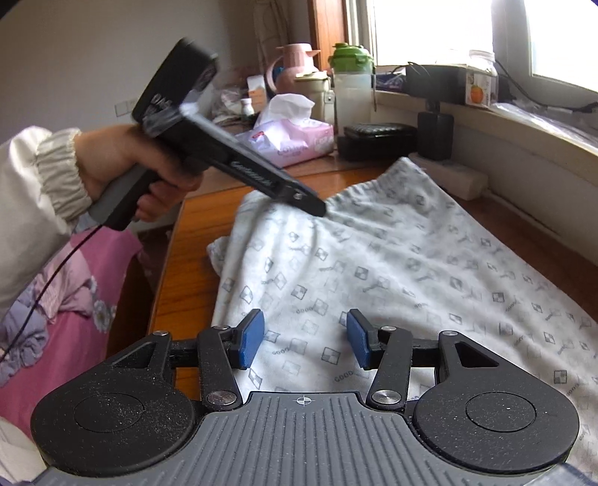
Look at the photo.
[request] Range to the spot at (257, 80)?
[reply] ~92.0 cm
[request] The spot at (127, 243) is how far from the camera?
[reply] ~108.0 cm
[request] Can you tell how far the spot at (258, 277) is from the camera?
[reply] ~18.5 cm
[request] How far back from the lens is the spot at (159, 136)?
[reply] ~17.6 cm
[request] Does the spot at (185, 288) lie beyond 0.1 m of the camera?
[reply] yes
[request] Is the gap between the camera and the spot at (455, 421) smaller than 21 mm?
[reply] no
